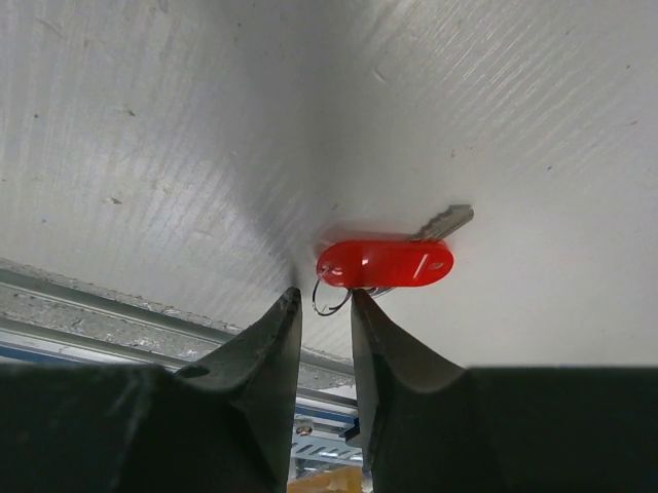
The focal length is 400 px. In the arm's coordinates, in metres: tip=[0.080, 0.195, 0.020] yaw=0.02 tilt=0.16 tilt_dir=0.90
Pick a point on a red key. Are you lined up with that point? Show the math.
Red key: pixel (386, 264)
Where the gripper would land: (325, 289)
Error right in the image ~ 0.020 m
Error up in the image ~ 0.018 m
Image right, in the arm's axes = (cos(yaw), sin(yaw)) = (cos(0.02), sin(0.02)) = (1.000, 0.020)
Image up, in the arm's axes = (-sin(yaw), cos(yaw)) = (-0.020, 1.000)
Move = error right * image right + error up * image up = 0.020 * (1.000, 0.020) + 0.018 * (-0.020, 1.000) = (0.020, 0.018) m
Target = tip + move = (0.080, 0.195) + (0.020, 0.018) = (0.100, 0.213) m
Distance to move = sqrt(0.020**2 + 0.018**2) = 0.027 m
Lined up (within 0.02 m)? 0.027 >= 0.02, so no
